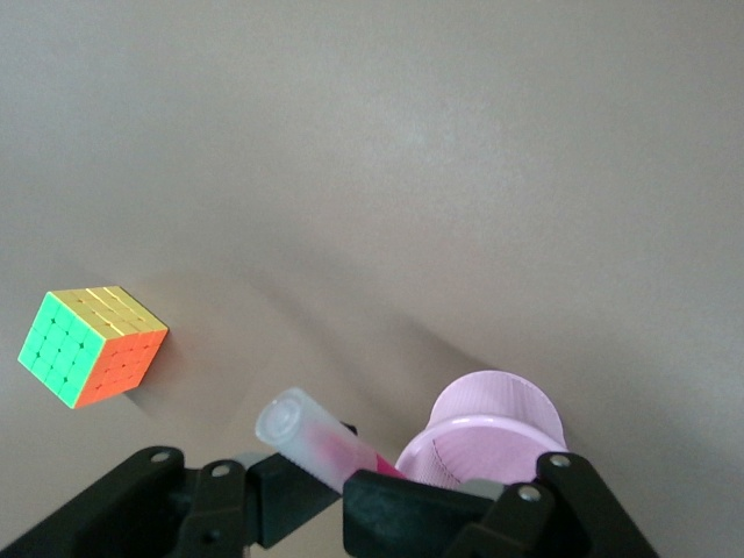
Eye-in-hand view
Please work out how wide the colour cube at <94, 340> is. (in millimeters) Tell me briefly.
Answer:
For the colour cube at <94, 340>, the width is 91 mm.
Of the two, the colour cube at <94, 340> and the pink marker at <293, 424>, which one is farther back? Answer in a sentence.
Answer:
As for the colour cube at <94, 340> and the pink marker at <293, 424>, the farther away is the colour cube.
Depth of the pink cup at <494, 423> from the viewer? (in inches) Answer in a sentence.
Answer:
The camera sees the pink cup at <494, 423> at a depth of 7.6 in.
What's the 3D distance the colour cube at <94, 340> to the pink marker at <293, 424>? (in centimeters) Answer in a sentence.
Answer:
The segment joining the colour cube at <94, 340> and the pink marker at <293, 424> has a length of 24.6 cm.
